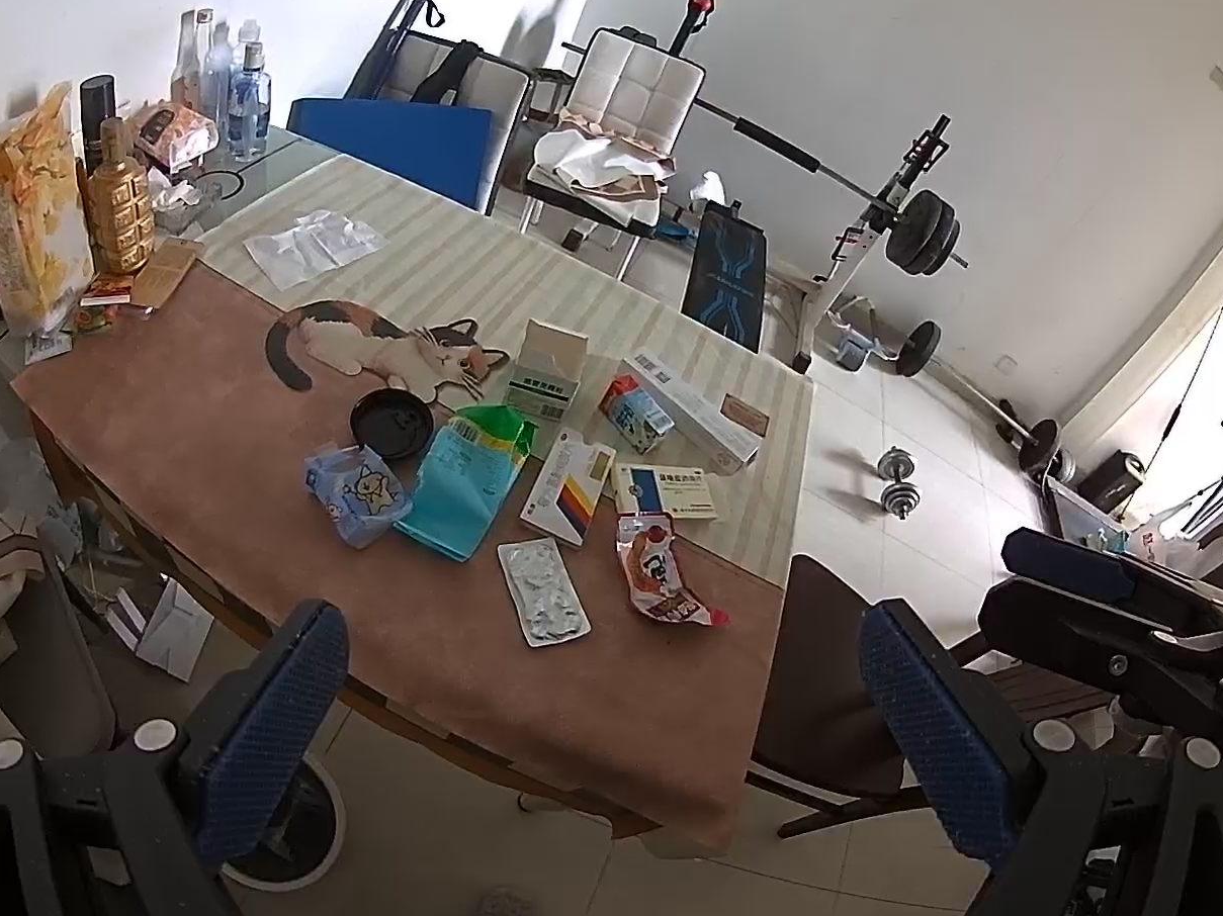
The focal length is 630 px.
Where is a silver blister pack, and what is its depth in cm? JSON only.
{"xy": [543, 590], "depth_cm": 59.1}
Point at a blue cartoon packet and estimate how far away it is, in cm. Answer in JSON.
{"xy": [359, 494], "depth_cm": 56.5}
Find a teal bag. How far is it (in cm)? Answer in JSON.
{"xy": [467, 479], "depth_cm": 61.2}
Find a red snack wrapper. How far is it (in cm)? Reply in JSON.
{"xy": [663, 575], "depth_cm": 64.3}
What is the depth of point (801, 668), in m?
0.980
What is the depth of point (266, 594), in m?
0.489
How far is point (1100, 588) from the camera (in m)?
0.172
